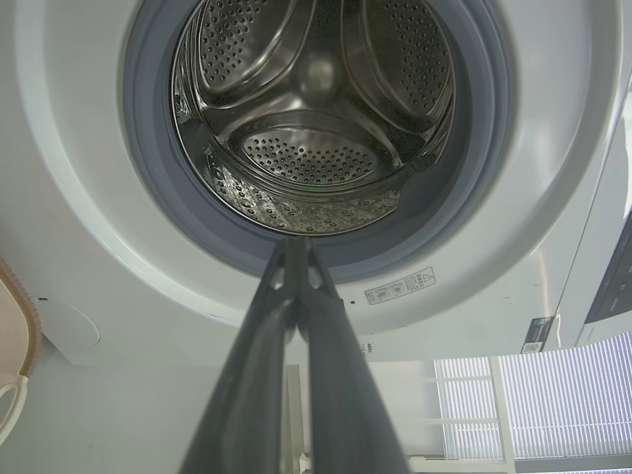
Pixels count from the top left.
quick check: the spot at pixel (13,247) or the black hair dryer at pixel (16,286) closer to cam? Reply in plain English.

I can't tell, because I don't see any black hair dryer.

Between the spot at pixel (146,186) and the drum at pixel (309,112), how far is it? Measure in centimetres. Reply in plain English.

42.3 cm or so.

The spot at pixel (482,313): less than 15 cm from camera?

No.

